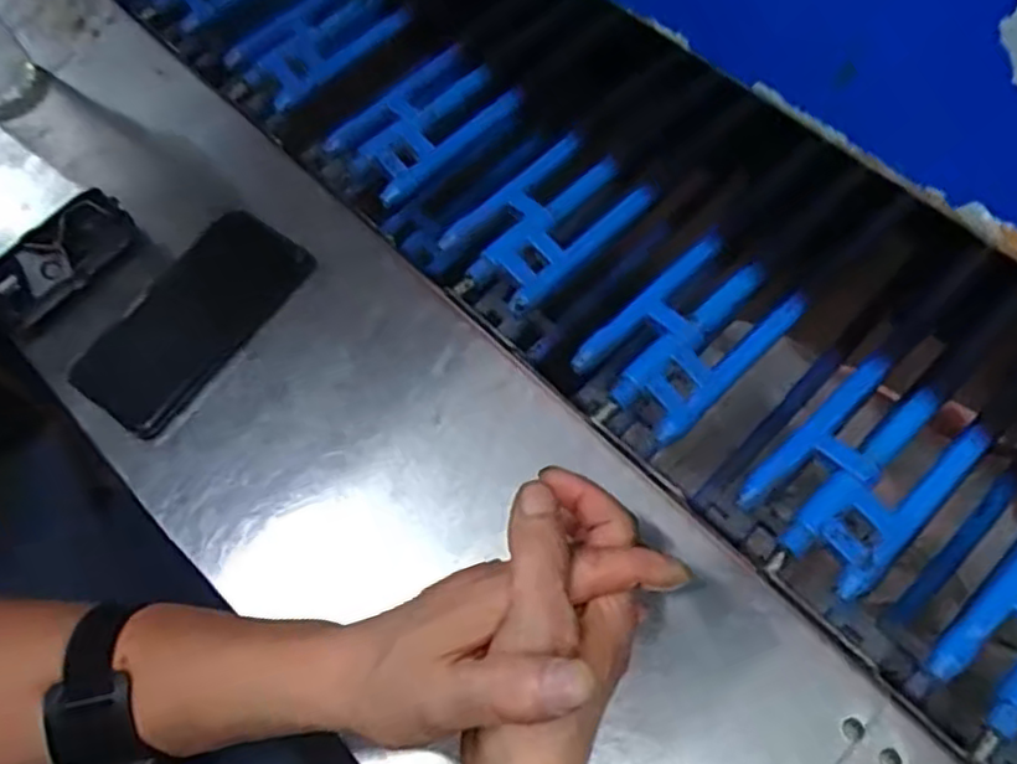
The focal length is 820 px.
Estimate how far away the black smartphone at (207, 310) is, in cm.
54.3
